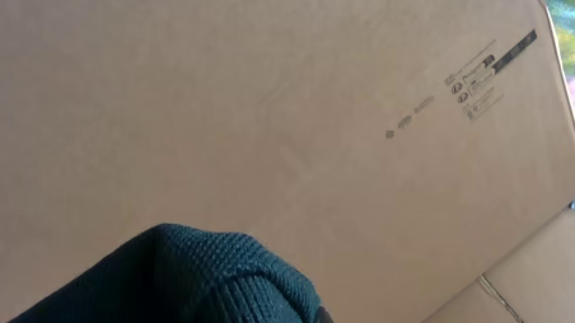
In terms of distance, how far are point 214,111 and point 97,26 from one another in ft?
0.428

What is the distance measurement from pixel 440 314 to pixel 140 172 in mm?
863

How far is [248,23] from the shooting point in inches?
15.08

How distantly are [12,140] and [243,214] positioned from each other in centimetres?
26.5

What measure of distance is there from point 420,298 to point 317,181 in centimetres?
53.1

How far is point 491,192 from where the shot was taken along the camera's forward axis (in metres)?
0.746

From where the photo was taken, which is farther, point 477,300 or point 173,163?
point 477,300

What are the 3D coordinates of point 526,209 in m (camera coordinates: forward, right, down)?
(0.848, 0.502, 0.100)

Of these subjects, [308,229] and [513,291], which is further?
[513,291]

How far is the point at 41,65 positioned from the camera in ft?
1.133

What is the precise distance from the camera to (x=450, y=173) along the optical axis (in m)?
0.656

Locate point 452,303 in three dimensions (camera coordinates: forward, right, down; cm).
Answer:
(100.2, 41.1, 35.3)

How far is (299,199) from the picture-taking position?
558mm

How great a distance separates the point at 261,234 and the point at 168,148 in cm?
20.1

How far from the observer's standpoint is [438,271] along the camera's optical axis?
866mm

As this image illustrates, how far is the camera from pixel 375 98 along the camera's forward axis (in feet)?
1.622

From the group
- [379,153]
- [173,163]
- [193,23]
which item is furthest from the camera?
[379,153]

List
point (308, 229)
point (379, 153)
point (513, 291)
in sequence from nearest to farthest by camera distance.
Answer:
1. point (379, 153)
2. point (308, 229)
3. point (513, 291)

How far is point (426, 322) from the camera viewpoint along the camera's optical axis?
3.331 feet

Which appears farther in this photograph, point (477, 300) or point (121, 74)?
point (477, 300)

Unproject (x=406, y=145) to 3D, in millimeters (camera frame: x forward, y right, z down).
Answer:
(571, 165, -22)

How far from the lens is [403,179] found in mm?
619

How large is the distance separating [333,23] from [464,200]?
462 millimetres
